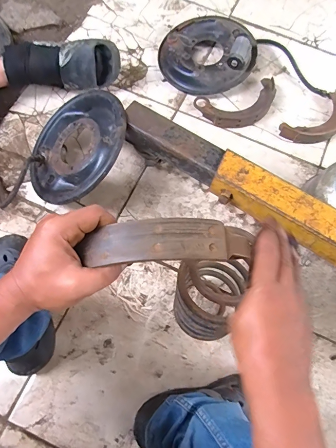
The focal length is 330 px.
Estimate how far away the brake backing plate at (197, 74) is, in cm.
93.2
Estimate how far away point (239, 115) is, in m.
0.886
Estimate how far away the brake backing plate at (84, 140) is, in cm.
74.6
